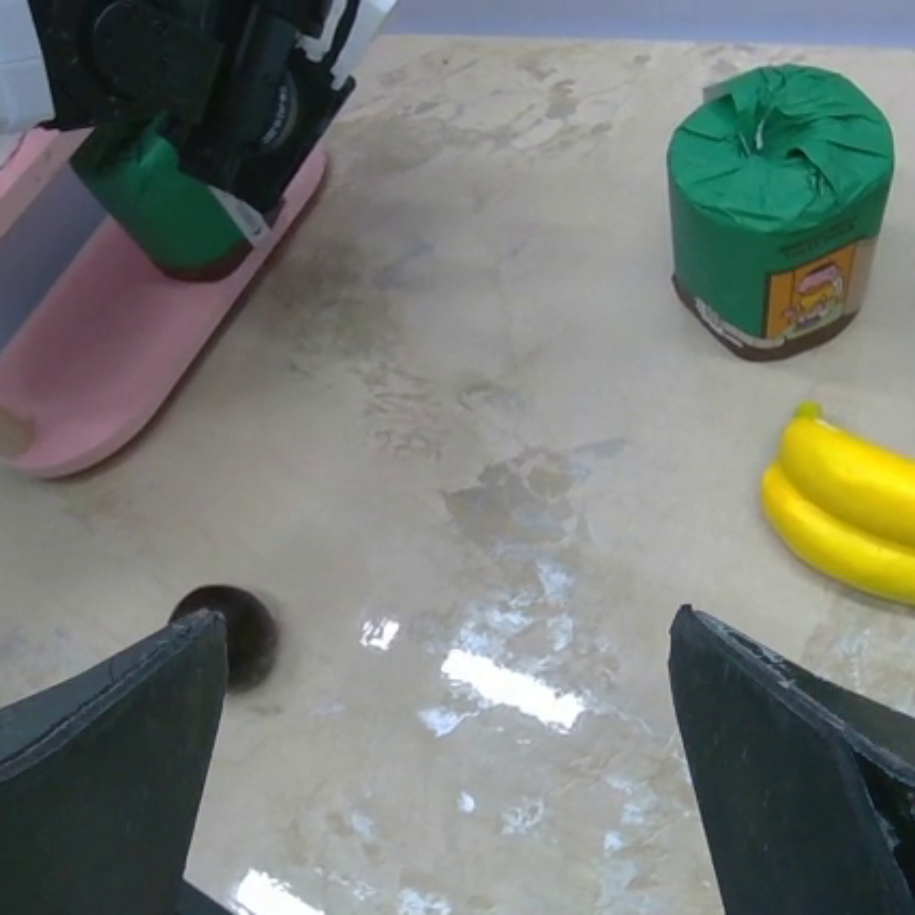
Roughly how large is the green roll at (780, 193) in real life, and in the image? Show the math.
True size ≈ 15.4 cm
Edges: (780, 67), (780, 356)
Size in the image = 356 − 67 = 289 px
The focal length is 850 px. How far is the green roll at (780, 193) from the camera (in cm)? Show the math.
Depth = focal length × true size ÷ size in the image = 850 × 15.4 ÷ 289 = 45.3 cm
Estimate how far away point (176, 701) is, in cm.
12.3
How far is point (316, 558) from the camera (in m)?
0.541
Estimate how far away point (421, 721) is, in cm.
46.8
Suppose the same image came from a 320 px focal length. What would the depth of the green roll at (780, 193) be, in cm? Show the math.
Depth = focal length × true size ÷ size in the image = 320 × 15.4 ÷ 289 = 17.1 cm
